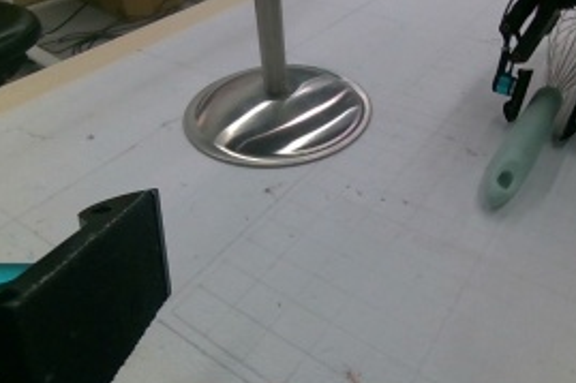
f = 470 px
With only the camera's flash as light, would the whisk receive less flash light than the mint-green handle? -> yes
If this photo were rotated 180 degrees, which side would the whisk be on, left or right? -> left
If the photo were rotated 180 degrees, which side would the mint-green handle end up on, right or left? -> left
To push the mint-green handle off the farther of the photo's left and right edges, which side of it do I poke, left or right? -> right
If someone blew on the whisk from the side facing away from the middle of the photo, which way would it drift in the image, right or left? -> left
